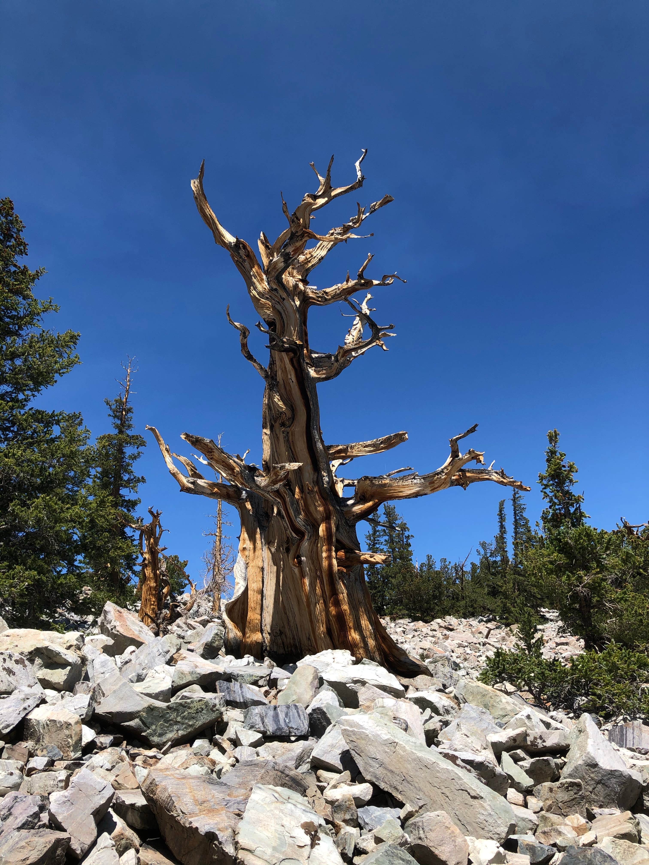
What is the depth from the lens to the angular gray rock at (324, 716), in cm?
410.9
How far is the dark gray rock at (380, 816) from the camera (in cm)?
298.0
